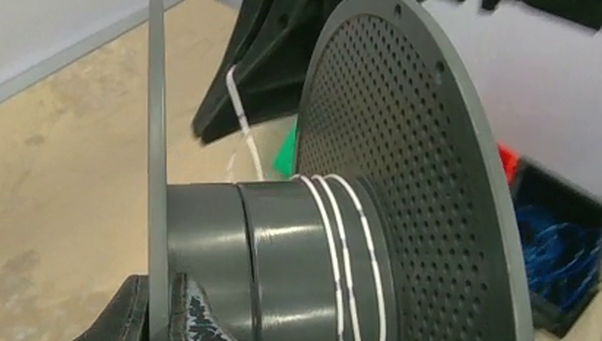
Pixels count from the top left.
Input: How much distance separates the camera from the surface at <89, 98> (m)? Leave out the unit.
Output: 0.753
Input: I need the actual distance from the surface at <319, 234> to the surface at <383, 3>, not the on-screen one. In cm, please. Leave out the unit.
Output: 6.8
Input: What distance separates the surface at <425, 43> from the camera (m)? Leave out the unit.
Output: 0.162
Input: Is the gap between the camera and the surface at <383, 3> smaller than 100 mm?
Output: no
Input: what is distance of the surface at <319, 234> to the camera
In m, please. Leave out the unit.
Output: 0.178
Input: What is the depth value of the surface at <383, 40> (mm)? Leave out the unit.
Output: 184
